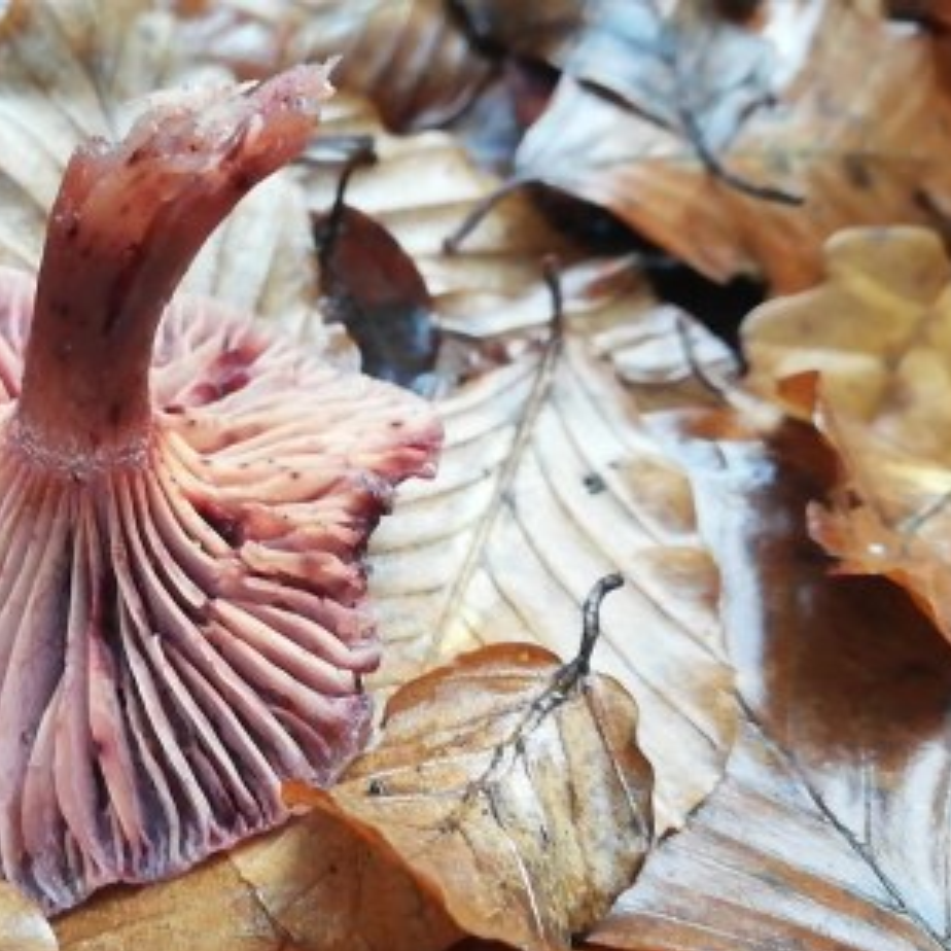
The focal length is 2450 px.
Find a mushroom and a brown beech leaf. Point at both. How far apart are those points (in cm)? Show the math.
Mushroom: at (66, 544), depth ~ 19.4 cm
Brown beech leaf: at (563, 535), depth ~ 21.3 cm
Difference across the image ~ 4.3 cm
Depth difference = 21.3 - 19.4 = 1.9 cm
Total distance = sqrt(difference across the image**2 + depth difference**2) = sqrt(4.3**2 + 1.9**2) = 4.7 cm
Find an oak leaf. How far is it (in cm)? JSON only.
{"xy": [909, 433], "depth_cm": 23.6}
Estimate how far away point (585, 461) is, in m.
0.219
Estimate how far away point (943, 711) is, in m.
0.208
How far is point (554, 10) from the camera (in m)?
0.263
